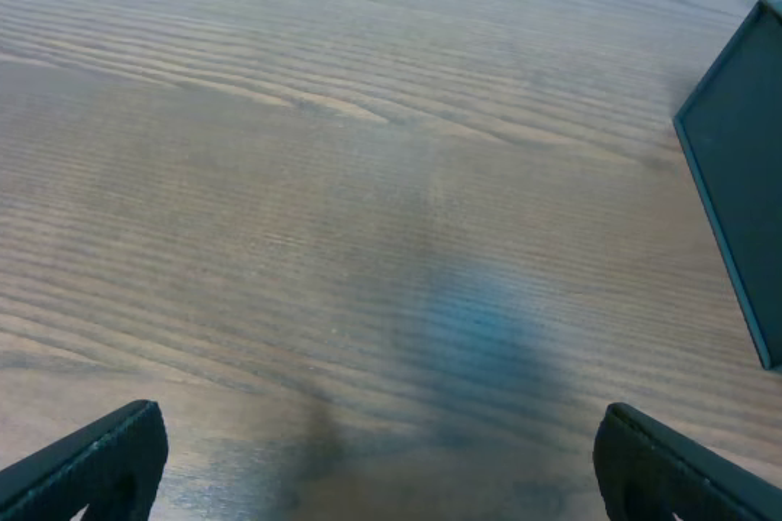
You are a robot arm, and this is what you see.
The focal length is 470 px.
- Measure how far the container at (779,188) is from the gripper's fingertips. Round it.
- The container at (779,188) is 0.24m away.
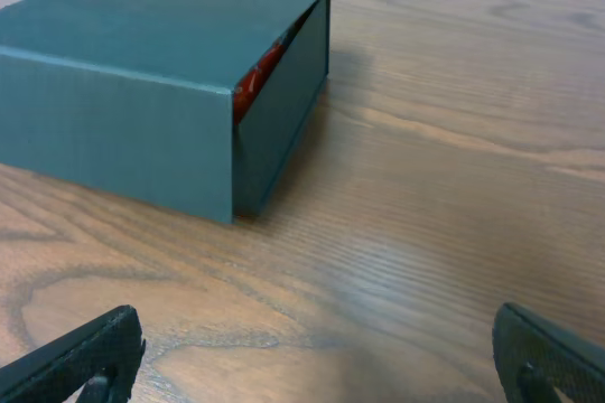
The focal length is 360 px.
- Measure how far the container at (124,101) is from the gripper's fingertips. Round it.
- The container at (124,101) is 0.16m away.
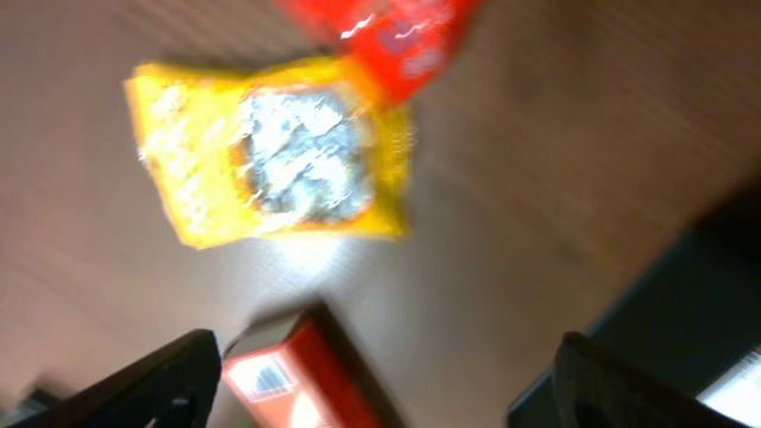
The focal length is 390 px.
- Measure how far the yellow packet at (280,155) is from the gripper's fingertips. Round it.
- The yellow packet at (280,155) is 0.15m away.
